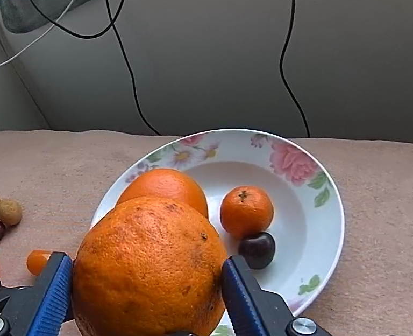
depth at the spot at (86, 188): 31 cm
the plate at (330, 225) range from camera: 20 cm
camera-to-rough orange at (150, 274) distance: 10 cm
the spot at (312, 290) distance from viewpoint: 17 cm
farther from viewpoint the spot at (141, 37) vs the spot at (331, 52): The spot at (141, 37)
the spot at (173, 213) distance from viewpoint: 12 cm
the spot at (177, 312) camera distance: 10 cm
the spot at (185, 35) camera depth: 40 cm
